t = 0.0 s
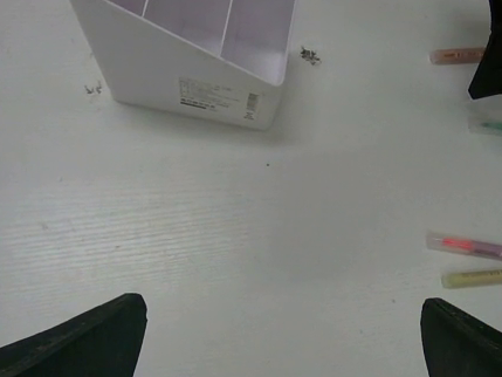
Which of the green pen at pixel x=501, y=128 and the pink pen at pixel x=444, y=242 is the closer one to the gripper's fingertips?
pink pen
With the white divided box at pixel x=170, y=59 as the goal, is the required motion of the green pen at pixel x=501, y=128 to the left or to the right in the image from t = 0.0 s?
left
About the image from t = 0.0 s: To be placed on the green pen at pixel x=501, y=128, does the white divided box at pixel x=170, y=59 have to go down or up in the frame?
down
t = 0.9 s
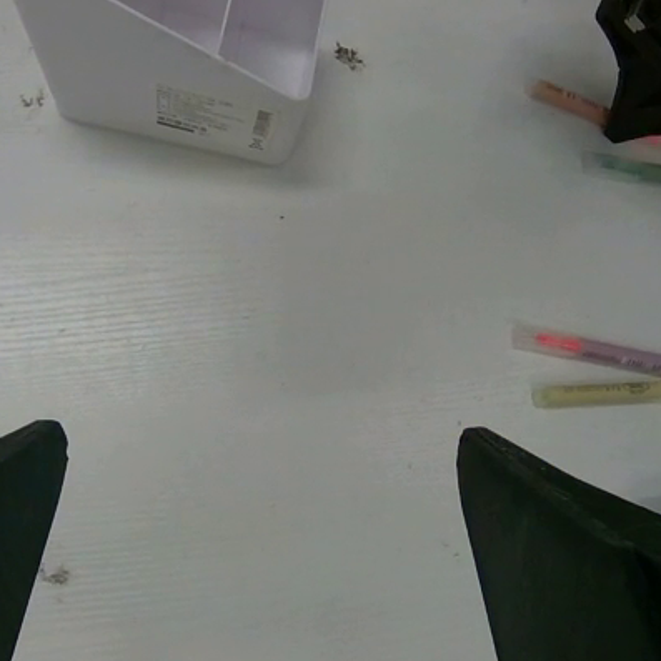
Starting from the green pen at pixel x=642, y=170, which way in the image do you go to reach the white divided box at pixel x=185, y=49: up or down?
up
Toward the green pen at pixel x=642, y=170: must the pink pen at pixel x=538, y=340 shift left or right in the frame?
right
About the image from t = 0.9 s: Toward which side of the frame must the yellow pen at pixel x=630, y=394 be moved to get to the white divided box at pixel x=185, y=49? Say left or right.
left
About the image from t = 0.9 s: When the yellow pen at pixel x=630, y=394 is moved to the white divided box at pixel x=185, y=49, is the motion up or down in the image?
up
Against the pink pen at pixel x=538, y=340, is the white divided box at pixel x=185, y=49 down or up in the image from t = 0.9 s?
up
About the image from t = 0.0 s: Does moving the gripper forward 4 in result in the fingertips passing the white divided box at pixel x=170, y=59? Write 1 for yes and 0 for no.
0
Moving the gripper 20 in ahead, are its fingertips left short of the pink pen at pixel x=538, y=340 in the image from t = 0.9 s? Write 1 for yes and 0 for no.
0
